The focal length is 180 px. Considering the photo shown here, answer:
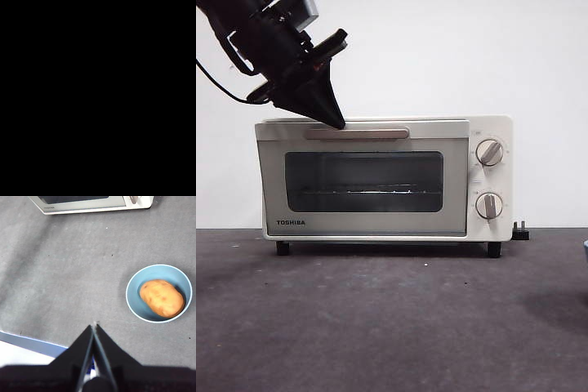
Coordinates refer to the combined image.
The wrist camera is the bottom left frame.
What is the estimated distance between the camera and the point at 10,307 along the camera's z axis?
22.12 inches

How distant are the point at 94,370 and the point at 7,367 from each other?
15.3 cm

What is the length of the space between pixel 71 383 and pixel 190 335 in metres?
0.362

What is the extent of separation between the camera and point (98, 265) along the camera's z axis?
500 millimetres

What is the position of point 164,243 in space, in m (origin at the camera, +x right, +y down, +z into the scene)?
(0.161, -0.122, 0.449)

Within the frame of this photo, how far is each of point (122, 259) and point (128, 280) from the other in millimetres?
63

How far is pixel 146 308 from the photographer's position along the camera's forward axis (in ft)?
1.296

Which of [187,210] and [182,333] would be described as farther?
[187,210]

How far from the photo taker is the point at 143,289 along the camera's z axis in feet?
1.234

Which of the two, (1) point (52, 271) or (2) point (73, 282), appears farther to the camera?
(1) point (52, 271)

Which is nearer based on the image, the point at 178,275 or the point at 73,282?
the point at 178,275

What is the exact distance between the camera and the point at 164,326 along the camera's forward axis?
0.384 meters

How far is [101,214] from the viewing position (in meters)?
0.560

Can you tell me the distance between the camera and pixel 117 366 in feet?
0.233

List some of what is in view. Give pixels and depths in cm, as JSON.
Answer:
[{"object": "bowl", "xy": [133, 303], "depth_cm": 38.6}]

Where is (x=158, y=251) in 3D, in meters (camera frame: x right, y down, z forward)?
(0.146, -0.103, 0.449)

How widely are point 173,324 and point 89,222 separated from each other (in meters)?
0.383

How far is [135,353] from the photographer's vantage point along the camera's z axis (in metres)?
0.386
